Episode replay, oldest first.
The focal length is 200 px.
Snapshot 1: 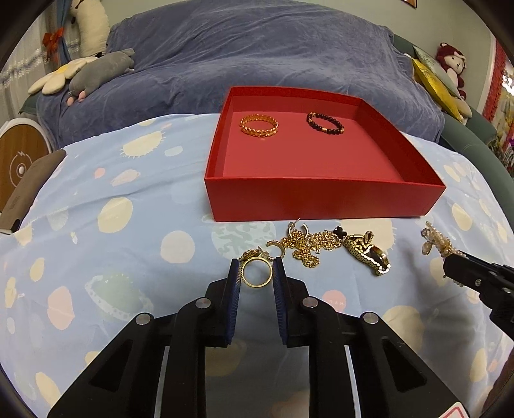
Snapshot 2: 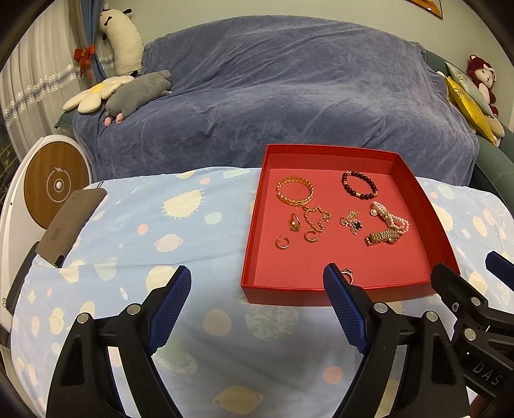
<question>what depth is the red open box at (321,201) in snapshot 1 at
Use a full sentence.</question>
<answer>The red open box at (321,201) in snapshot 1 sits 152 millimetres from the camera.</answer>
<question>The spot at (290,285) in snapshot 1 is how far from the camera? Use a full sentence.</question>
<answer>From where the picture was taken, the spot at (290,285) in snapshot 1 is about 91 millimetres away.</answer>
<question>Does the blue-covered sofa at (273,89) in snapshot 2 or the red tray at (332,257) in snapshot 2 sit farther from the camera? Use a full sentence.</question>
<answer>Between the blue-covered sofa at (273,89) in snapshot 2 and the red tray at (332,257) in snapshot 2, the one lying at greater depth is the blue-covered sofa.</answer>
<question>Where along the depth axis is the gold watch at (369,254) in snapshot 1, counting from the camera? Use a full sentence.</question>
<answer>The gold watch at (369,254) in snapshot 1 lies at roughly 141 millimetres from the camera.</answer>
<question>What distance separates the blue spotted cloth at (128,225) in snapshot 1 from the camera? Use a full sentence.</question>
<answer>The z-distance from the camera to the blue spotted cloth at (128,225) in snapshot 1 is 158 millimetres.</answer>
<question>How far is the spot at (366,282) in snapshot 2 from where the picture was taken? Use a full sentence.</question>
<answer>The spot at (366,282) in snapshot 2 sits 192 millimetres from the camera.</answer>
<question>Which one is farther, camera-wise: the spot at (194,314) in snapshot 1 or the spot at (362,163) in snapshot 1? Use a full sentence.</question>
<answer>Between the spot at (194,314) in snapshot 1 and the spot at (362,163) in snapshot 1, the object deeper in the scene is the spot at (362,163) in snapshot 1.</answer>
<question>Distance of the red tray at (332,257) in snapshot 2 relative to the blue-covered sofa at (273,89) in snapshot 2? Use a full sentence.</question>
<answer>Taking depth into account, the blue-covered sofa at (273,89) in snapshot 2 and the red tray at (332,257) in snapshot 2 are 782 millimetres apart.</answer>
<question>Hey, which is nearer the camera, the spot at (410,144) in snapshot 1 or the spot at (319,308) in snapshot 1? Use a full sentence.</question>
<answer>Of the spot at (410,144) in snapshot 1 and the spot at (319,308) in snapshot 1, nearest the camera position is the spot at (319,308) in snapshot 1.</answer>
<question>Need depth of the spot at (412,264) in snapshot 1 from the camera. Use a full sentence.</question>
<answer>The camera sees the spot at (412,264) in snapshot 1 at a depth of 145 millimetres.</answer>
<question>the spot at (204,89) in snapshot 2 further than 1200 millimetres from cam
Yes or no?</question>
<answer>No</answer>
